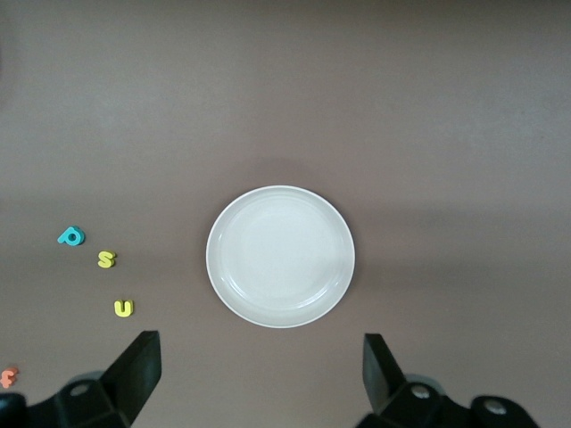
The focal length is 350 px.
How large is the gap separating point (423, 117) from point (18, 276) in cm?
61.4

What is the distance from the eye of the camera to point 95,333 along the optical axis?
1.691ft

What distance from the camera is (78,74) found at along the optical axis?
448 millimetres

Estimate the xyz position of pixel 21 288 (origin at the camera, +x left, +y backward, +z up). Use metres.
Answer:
(0.393, -0.505, -0.108)

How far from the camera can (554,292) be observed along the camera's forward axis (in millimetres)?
487

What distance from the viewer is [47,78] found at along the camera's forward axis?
1.476 ft

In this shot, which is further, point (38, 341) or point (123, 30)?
point (38, 341)

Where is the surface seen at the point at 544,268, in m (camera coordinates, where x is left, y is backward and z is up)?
(-0.362, -0.481, -0.075)

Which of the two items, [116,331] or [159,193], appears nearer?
[159,193]

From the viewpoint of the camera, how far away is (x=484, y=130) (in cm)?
44.9

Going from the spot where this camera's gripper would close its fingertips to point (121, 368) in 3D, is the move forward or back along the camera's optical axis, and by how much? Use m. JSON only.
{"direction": "back", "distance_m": 0.046}

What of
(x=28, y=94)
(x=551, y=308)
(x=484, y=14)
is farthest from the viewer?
(x=551, y=308)

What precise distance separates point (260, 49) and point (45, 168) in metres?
0.335

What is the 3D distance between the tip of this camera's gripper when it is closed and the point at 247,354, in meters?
0.384

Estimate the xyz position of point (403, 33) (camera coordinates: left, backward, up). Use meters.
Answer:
(-0.146, -0.431, 0.229)

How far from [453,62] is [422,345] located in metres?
0.393

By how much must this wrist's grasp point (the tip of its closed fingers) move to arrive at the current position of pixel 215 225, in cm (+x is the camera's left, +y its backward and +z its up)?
(8.4, -29.2, 4.7)

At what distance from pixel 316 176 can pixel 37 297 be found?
44.7 cm

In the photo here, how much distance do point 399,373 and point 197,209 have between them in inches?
15.77

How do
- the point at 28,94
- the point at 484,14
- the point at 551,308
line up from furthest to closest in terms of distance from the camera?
the point at 551,308 > the point at 28,94 > the point at 484,14

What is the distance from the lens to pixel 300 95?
447 mm

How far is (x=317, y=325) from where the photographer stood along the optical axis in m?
0.504

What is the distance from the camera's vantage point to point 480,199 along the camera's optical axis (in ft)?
1.528

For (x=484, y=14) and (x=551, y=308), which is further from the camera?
(x=551, y=308)

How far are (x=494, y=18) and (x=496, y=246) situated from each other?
0.295m

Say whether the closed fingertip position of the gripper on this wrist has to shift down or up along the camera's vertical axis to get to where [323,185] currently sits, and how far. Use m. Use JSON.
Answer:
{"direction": "up", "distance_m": 0.101}

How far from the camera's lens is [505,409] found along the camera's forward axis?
9.3 cm
